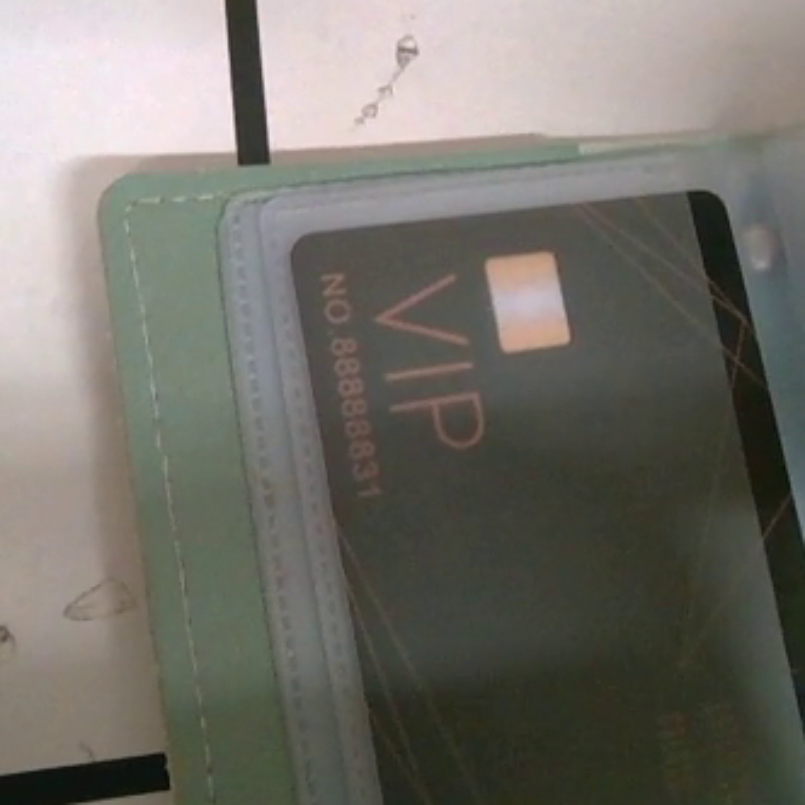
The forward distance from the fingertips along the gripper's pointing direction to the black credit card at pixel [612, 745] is 5 mm.
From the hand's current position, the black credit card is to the right.
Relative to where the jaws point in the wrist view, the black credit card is 8 mm down.
